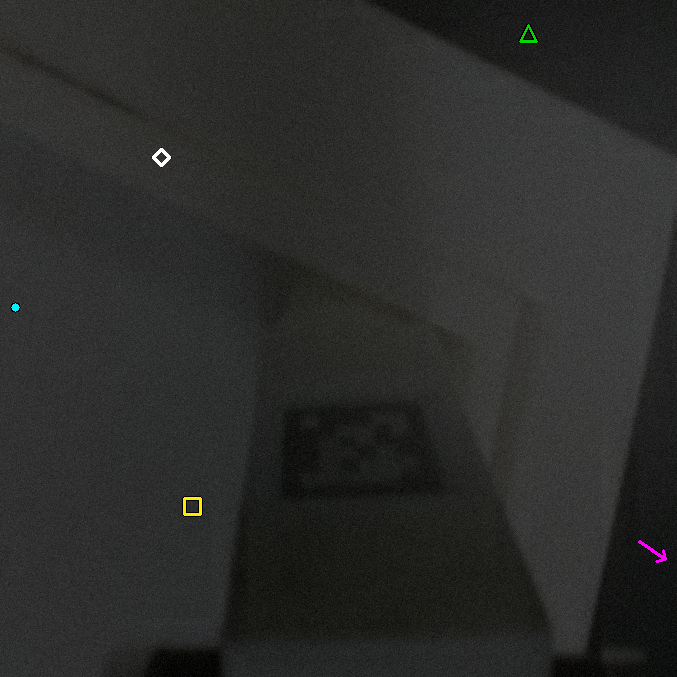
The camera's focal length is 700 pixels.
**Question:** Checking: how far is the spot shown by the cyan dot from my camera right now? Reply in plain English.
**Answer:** About 0.148 metres.

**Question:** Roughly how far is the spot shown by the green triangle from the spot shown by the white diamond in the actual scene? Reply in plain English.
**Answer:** Just about 0.077 metres.

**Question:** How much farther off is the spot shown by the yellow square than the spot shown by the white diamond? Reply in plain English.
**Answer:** Close to 0.030 metres.

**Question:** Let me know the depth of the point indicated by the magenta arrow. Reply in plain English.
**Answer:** About 0.167 metres.

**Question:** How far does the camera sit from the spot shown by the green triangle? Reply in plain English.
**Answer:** Approximately 0.148 metres.

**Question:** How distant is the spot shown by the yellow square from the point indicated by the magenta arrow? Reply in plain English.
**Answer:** I'd say 0.111 metres.

